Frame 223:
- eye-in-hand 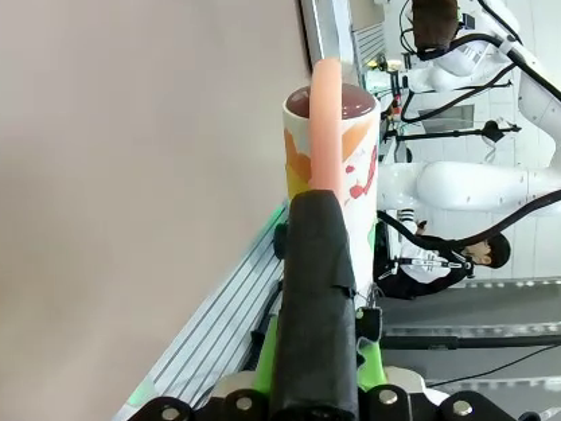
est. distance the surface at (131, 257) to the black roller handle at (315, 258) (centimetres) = 26.4
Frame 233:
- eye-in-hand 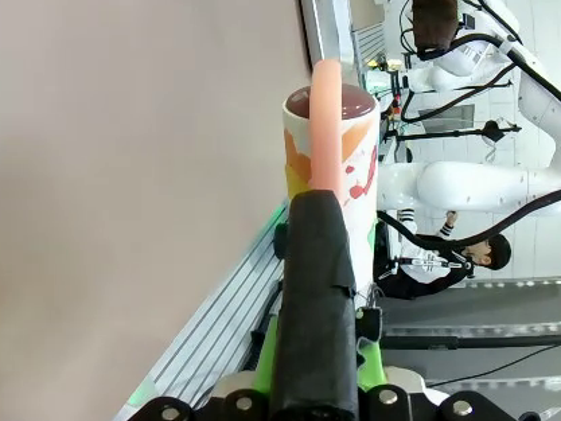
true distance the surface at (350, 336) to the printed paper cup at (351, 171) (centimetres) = 8.9
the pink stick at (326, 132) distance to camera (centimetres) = 16.6
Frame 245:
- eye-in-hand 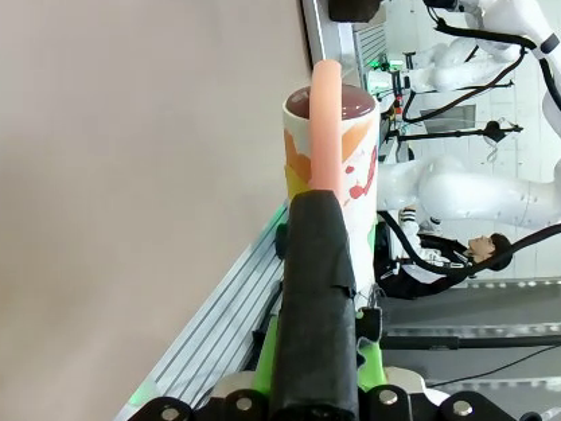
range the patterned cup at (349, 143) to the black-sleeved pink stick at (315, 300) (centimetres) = 7.9
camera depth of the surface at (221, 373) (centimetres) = 75.3
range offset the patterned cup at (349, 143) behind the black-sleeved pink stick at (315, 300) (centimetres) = 6.2
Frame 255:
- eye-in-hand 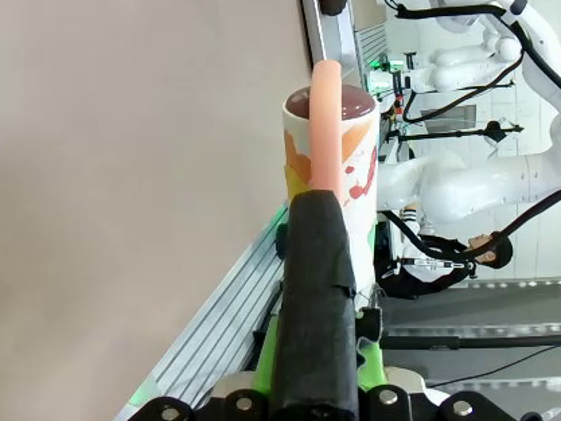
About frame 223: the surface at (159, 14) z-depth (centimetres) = 39.6
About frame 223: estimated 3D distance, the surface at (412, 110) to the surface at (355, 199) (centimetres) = 253.0
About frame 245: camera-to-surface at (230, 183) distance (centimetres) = 52.8
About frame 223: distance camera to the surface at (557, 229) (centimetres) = 384.5
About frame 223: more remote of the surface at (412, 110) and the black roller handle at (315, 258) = surface at (412, 110)
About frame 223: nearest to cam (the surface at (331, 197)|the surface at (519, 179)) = surface at (331, 197)
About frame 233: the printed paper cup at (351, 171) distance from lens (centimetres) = 18.6
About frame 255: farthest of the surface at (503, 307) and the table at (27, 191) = surface at (503, 307)
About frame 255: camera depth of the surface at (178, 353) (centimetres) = 63.6
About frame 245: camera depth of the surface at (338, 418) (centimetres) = 8.7
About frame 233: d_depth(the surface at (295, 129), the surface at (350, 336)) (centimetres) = 7.4
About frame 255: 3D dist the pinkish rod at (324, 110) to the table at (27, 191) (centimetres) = 20.2
